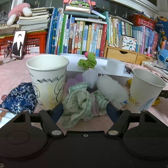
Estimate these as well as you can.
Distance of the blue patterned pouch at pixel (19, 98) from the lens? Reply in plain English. The camera is 14.6cm from the blue patterned pouch at pixel (19, 98).
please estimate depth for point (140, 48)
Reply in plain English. 60.7cm or so.
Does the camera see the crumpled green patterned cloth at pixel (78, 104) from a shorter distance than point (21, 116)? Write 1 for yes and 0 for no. 0
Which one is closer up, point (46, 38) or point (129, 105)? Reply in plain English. Should be point (129, 105).
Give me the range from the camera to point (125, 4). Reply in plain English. That's 56.4cm.
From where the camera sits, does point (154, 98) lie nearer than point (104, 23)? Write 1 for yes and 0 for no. 1
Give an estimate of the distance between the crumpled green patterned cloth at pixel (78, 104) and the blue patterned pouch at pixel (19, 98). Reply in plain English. Close to 11.1cm.
